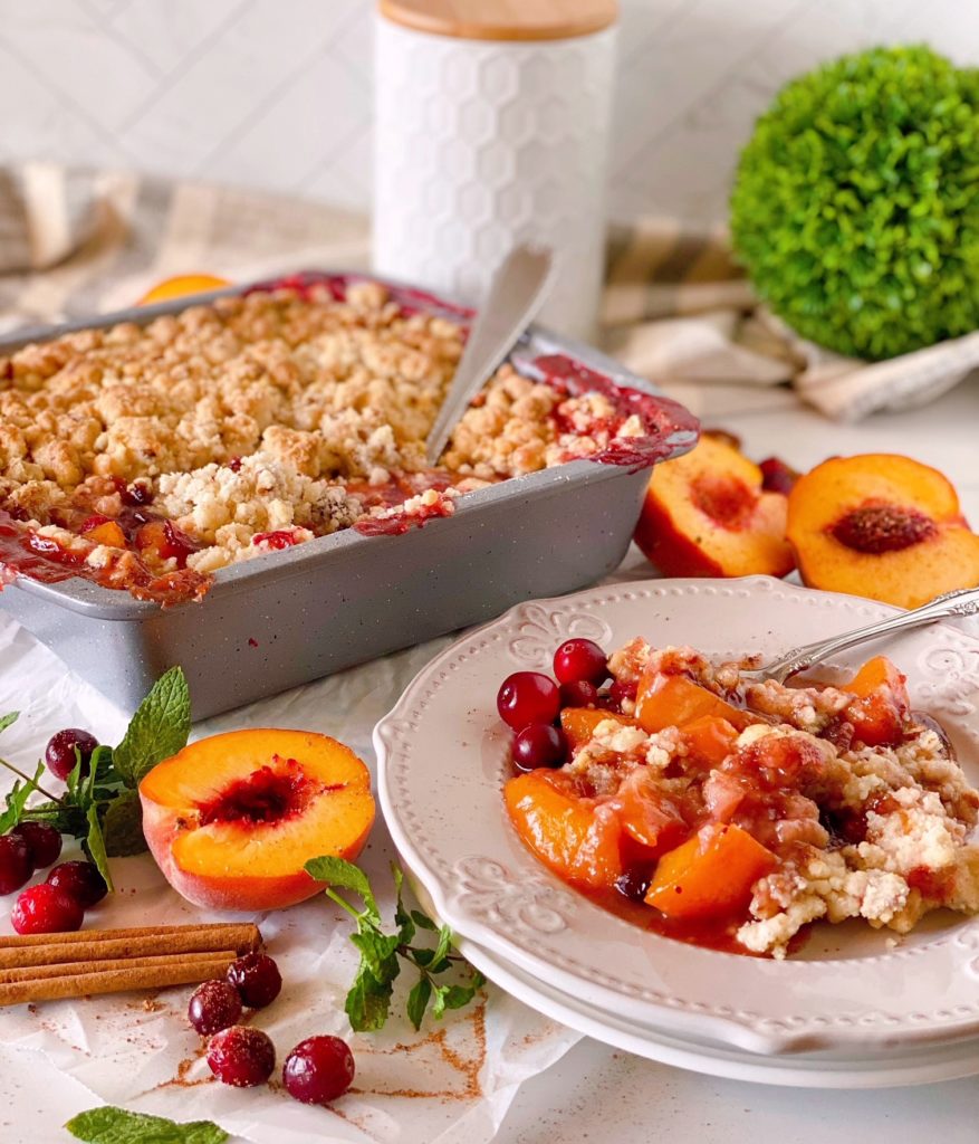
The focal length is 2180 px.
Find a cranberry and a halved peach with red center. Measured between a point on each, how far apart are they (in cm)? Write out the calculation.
Cranberry: pixel (318, 1069), depth ≈ 59.7 cm
Halved peach with red center: pixel (253, 814), depth ≈ 66.8 cm
Offset across the image ≈ 6.7 cm
Depth offset = 66.8 - 59.7 = 7.1 cm
Straight-line distance = √(offset across the image² + depth offset²) = √(6.7² + 7.1²) = 9.8 cm
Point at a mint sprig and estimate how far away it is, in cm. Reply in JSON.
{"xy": [394, 952], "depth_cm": 63.6}
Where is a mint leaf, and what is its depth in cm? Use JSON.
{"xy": [154, 727], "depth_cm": 68.8}
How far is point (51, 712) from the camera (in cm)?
76.5
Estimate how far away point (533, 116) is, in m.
1.003
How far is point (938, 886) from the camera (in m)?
0.632
